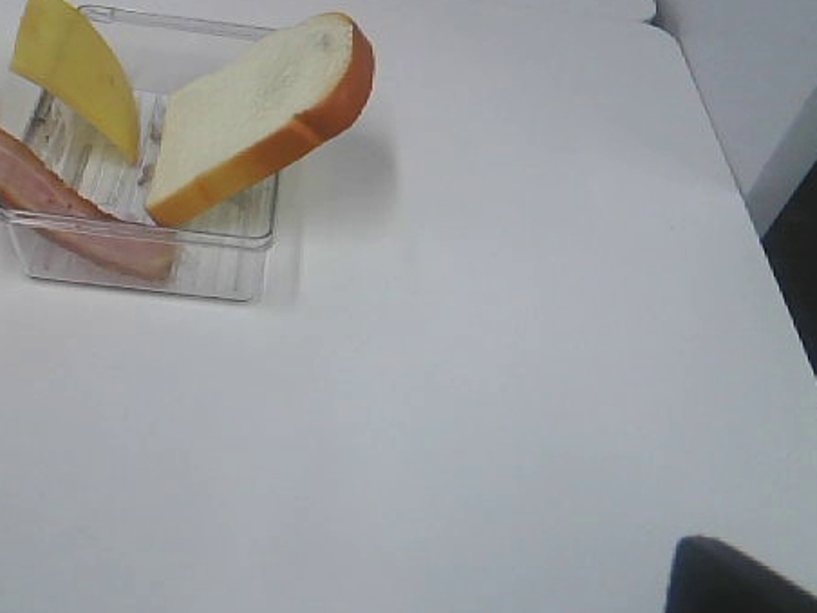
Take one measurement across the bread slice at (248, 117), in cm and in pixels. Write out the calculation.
True span ≈ 13.1 cm
Opposite edges: (152, 176), (370, 44)
Span in pixels = sqrt((370 - 152)^2 + (176 - 44)^2) = 255 px
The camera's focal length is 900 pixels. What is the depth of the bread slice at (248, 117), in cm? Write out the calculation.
Depth = focal length * true span / span in pixels = 900 * 13.1 / 255 = 46.2 cm
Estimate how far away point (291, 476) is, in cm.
39.7
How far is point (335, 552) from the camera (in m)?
0.38
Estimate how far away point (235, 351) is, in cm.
44.0
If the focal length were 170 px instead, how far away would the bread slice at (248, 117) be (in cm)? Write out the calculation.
Depth = focal length * true span / span in pixels = 170 * 13.1 / 255 = 8.7 cm
